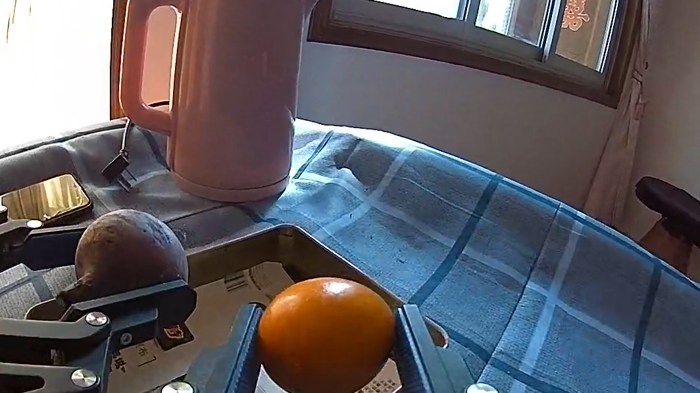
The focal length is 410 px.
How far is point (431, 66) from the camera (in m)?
1.292
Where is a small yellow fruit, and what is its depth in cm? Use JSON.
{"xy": [326, 332], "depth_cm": 9.9}
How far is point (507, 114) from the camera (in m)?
1.540
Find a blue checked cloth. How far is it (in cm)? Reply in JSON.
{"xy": [556, 311], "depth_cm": 31.0}
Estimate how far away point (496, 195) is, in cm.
40.2
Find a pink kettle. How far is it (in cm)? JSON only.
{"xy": [227, 124], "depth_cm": 38.2}
